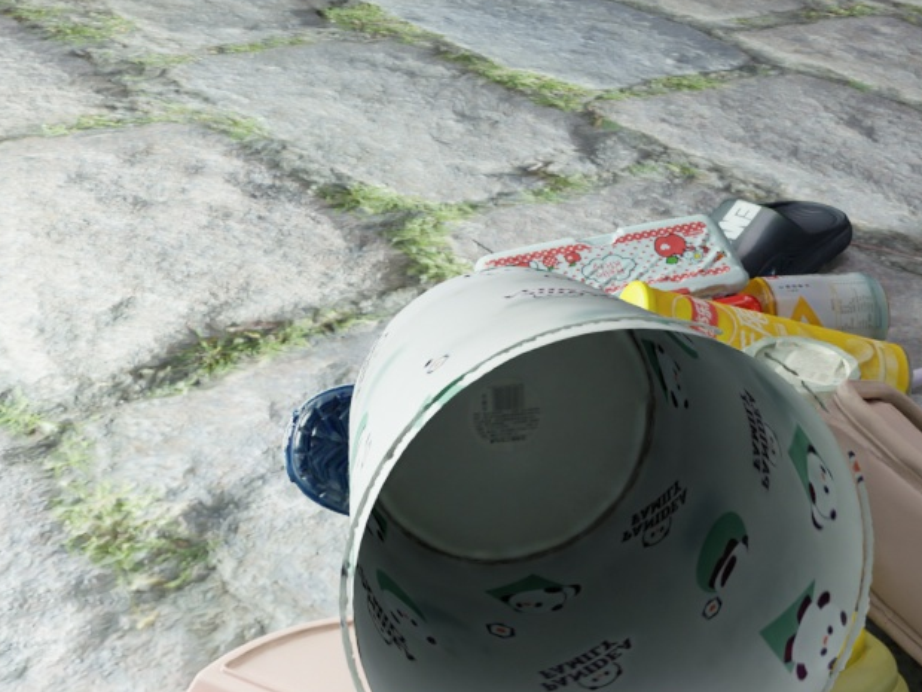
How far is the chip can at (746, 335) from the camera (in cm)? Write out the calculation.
Edges: (618, 293), (910, 370)
Real size across the line of sight: about 21.4 cm
Apparent size = sqrt((910 - 618)^2 + (370 - 293)^2) = 302 px
Focal length: about 1360 px
Distance from the camera = focal length * real size / apparent size = 1360 * 21.4 / 302 = 96.4 cm
